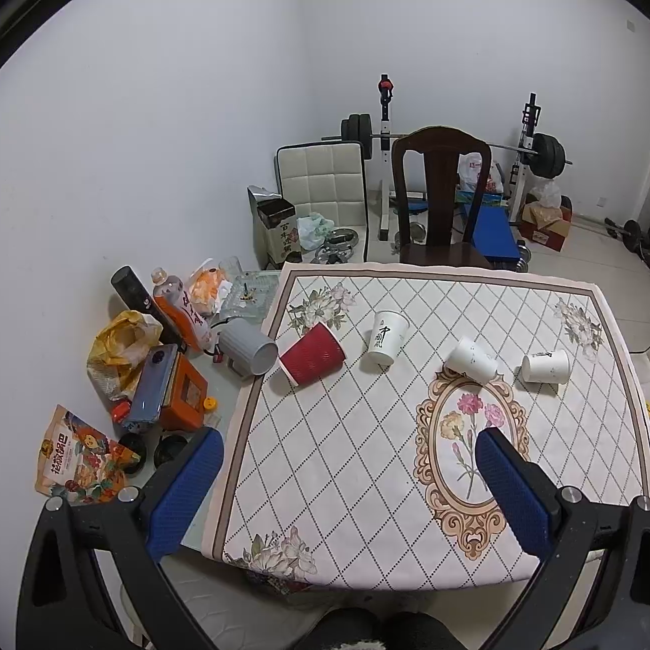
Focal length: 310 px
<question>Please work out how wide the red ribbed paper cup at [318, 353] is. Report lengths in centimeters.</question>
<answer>Best guess: 7.9 cm.</answer>
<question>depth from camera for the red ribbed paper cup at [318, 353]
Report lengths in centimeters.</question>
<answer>That's 56.1 cm.</answer>
